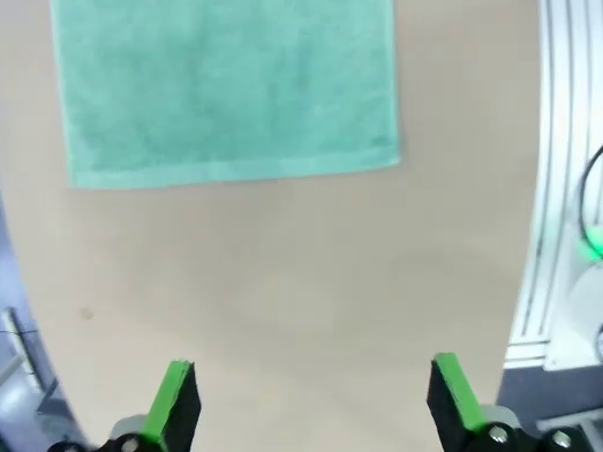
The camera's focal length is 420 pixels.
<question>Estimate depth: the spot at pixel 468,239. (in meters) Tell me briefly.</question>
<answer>The spot at pixel 468,239 lies at roughly 0.38 m from the camera.</answer>
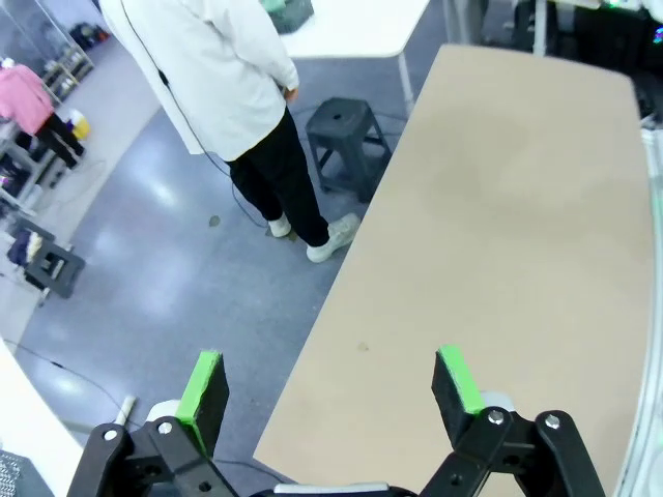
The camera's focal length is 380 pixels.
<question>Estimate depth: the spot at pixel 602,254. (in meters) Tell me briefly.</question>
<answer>The spot at pixel 602,254 lies at roughly 0.57 m from the camera.</answer>
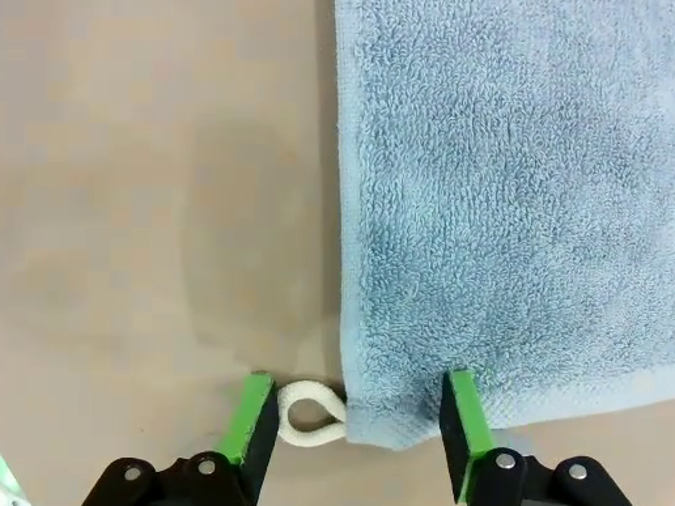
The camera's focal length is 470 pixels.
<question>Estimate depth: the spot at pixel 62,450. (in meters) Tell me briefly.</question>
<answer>The spot at pixel 62,450 lies at roughly 0.16 m from the camera.</answer>
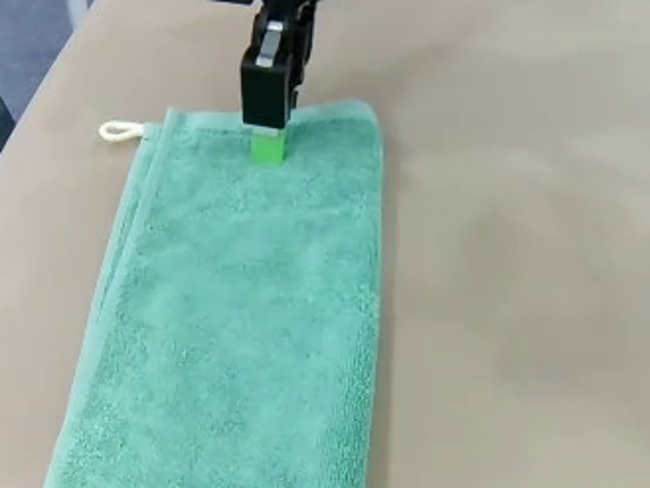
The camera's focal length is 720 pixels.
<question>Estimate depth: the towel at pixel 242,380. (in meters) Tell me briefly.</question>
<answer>The towel at pixel 242,380 lies at roughly 0.39 m from the camera.</answer>
